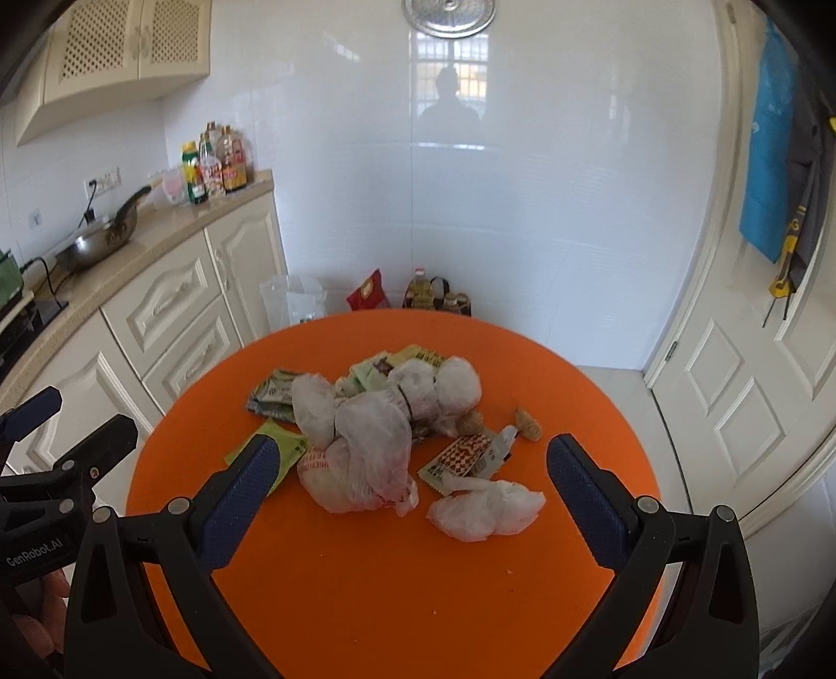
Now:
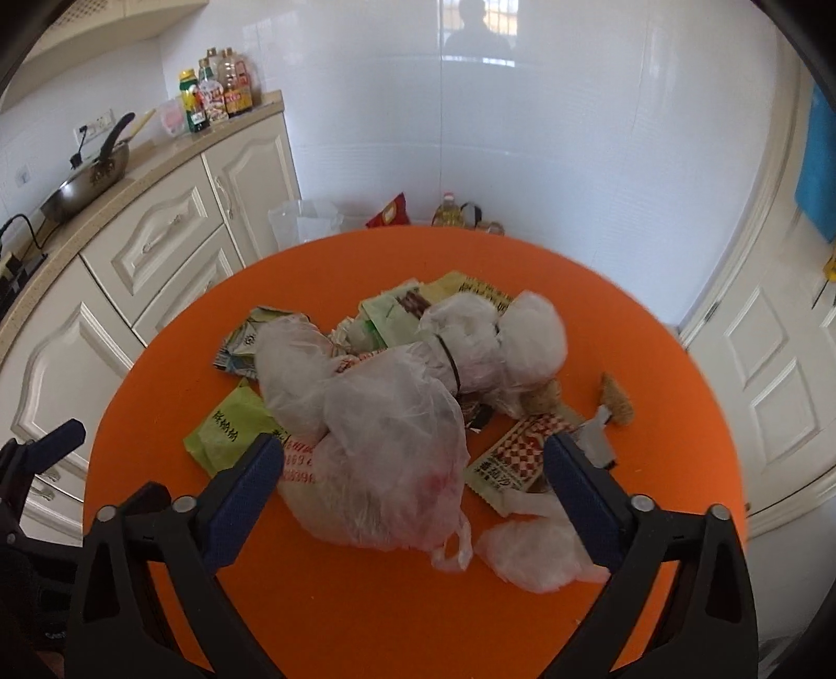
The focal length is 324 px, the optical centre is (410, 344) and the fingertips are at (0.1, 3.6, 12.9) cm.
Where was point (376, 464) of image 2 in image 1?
[364, 453]
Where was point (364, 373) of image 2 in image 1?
[355, 403]
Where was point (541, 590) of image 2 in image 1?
[467, 540]
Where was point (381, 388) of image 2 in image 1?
[365, 408]
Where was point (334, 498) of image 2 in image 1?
[340, 475]
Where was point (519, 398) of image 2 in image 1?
[455, 424]
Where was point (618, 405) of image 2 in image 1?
[526, 426]
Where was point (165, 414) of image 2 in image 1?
[205, 442]
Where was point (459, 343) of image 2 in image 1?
[410, 389]
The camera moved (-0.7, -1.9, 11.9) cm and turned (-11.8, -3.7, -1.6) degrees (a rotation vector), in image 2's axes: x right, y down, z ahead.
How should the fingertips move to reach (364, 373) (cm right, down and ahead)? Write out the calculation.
In image 1: (355, 403)
Lens distortion: small
Corrected for the turn = (355, 403) rotated by (11.8, 3.7, 1.6) degrees = (376, 334)
Disparity in y = 334 - 373 = -39 px
Pixels from centre = 334 - 344 = -10 px
Depth = (focal length * move down - pixels from centre * move ahead) / disparity = (324 * (-1.9) - (-10) * 11.9) / (-39) = (-615.6 - (-119)) / (-39) = -496.6 / (-39) = 12.7 cm
Right of the camera = (x - centre x) * depth / focal length = (364 - 410) * 12.7 / 324 = -1.8 cm
Down from the camera = (y - centre y) * depth / focal length = (373 - 344) * 12.7 / 324 = 1.1 cm
Offset = (right, down, depth) - fingertips = (-1.8, 1.1, 12.7) - (0.1, 3.6, 12.9) = (-1.9, -2.5, -0.2) cm
Between the fingers? no
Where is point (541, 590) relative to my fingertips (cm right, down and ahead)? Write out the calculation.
In image 1: (467, 540)
Lens distortion: too large to triangulate
Estimated depth ~ 11.5 cm
Right of the camera ~ 6.4 cm
Down from the camera ~ 12.1 cm
Offset = (right, down, depth) - fingertips = (6.4, 12.1, 11.5) - (0.1, 3.6, 12.9) = (6.3, 8.5, -1.4) cm
Between the fingers? no
